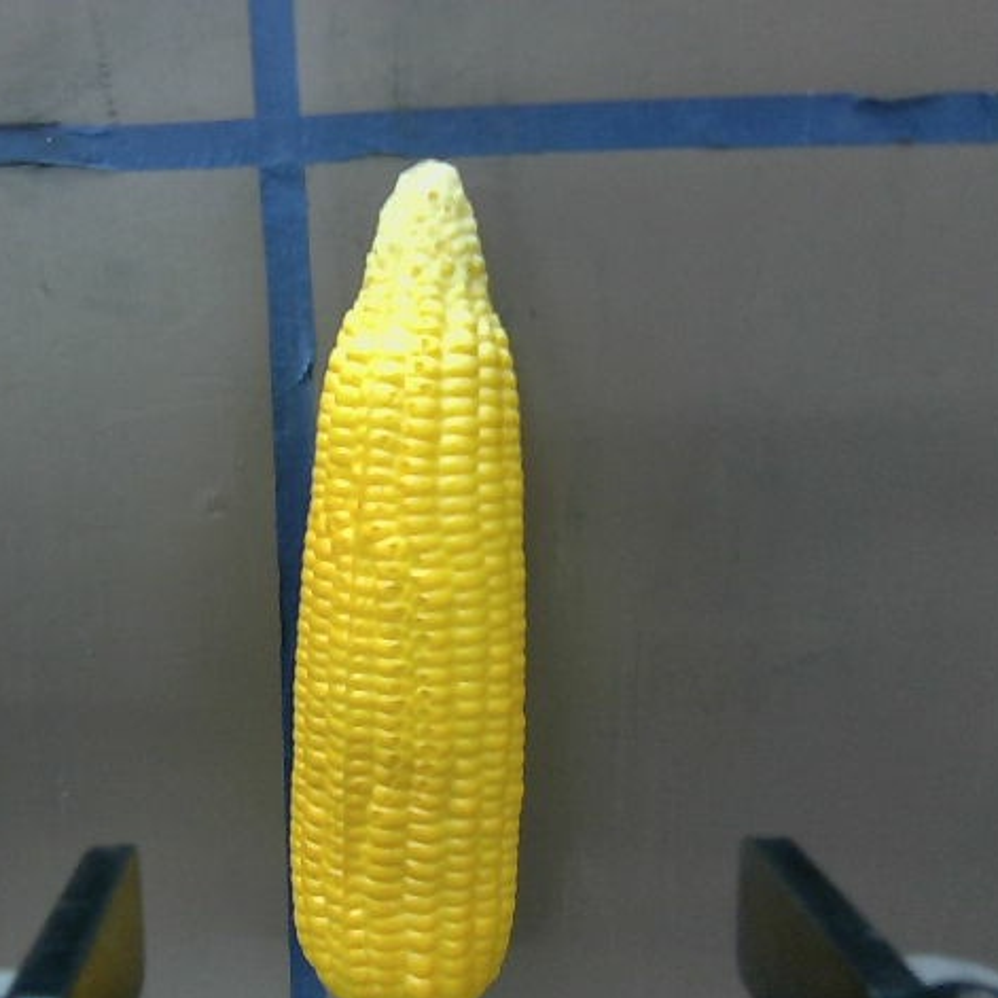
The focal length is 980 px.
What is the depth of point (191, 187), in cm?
22.2
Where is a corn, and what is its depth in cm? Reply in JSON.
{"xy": [407, 683], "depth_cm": 19.4}
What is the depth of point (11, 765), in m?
0.26
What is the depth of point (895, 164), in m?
0.20
